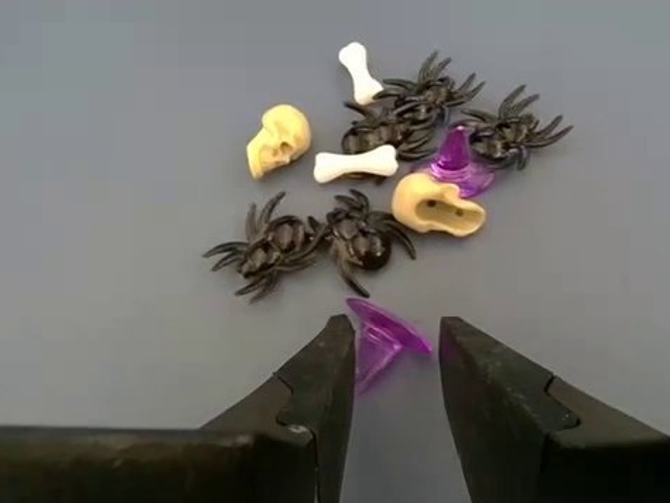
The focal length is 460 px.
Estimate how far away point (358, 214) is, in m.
0.129
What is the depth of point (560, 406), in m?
0.063
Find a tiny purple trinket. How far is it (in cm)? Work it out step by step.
Position in the image: (454, 168)
Opposite edges: (439, 149), (483, 191)
Size in the image = √((483 − 439)² + (191 − 149)²) = 61 px
Physical size ≈ 1.8 cm
Distance = focal length × physical size ÷ size in the image = 460 × 1.8 ÷ 61 = 13.6 cm
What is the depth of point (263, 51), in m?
0.166
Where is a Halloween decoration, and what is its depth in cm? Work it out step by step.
Position in the image: (281, 141)
Opposite edges: (248, 152), (308, 121)
Size in the image = √((308 − 248)² + (152 − 121)²) = 68 px
Physical size ≈ 2.1 cm
Distance = focal length × physical size ÷ size in the image = 460 × 2.1 ÷ 68 = 14.2 cm
